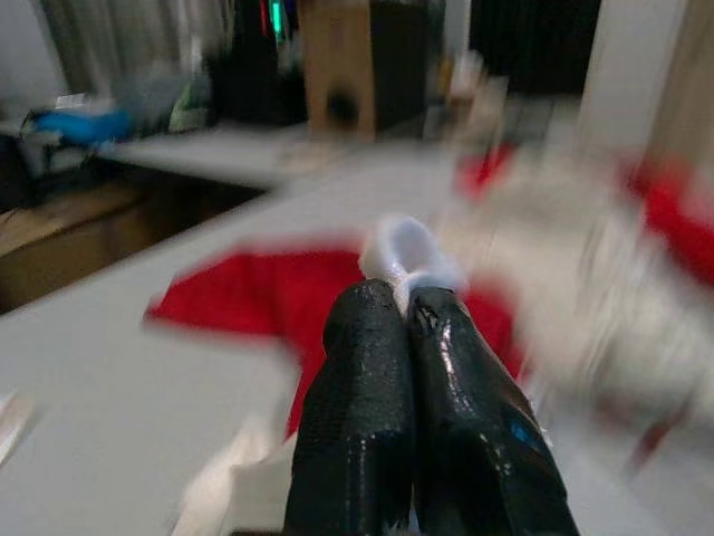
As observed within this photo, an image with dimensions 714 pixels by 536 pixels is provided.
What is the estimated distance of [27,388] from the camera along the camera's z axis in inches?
16.38

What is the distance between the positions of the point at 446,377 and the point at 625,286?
1.579ft

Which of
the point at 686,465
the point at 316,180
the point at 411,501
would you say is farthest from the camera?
the point at 316,180

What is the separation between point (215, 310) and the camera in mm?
496

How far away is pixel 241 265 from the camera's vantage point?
0.545 meters

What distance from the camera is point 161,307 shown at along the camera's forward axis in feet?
1.661

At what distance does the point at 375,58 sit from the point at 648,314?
32.69 inches

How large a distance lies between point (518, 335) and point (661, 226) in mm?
248

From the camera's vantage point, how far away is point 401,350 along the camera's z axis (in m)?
0.070

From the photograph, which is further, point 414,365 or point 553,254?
point 553,254

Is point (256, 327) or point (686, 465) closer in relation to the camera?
point (686, 465)

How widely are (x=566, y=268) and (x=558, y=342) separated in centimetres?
15.6

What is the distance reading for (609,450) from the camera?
1.067 ft

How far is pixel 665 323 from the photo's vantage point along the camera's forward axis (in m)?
0.410

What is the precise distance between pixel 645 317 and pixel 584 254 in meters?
0.109

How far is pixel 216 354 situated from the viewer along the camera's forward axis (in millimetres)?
443

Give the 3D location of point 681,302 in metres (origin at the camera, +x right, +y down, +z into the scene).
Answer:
(0.320, 0.032, 0.451)

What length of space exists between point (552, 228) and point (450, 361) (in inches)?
20.85

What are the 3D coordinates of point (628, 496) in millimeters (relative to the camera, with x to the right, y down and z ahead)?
(175, 148, 295)

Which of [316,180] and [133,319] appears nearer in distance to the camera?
[133,319]

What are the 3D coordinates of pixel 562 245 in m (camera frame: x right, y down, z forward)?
(0.233, -0.028, 0.522)

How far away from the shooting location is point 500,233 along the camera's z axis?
21.85 inches

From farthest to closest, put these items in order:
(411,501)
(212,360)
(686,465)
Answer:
(212,360) → (686,465) → (411,501)
